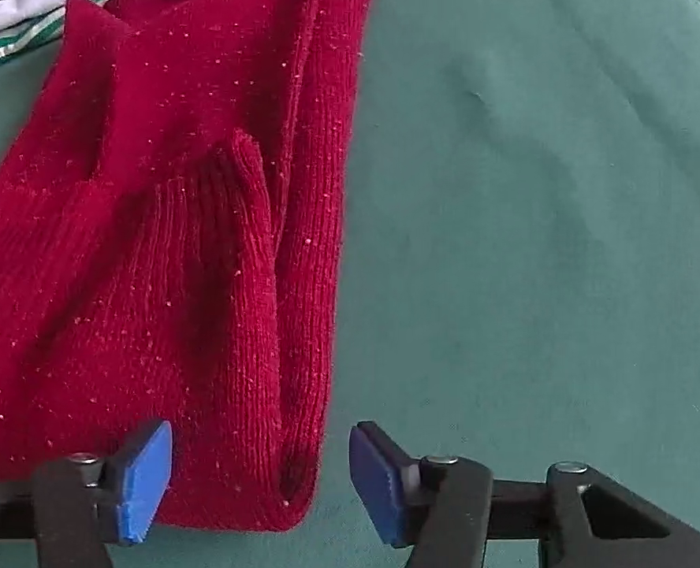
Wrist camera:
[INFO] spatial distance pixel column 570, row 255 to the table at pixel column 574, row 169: 4.0 centimetres
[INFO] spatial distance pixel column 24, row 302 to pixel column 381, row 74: 19.7 centimetres
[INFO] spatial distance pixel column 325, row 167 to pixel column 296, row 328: 7.0 centimetres
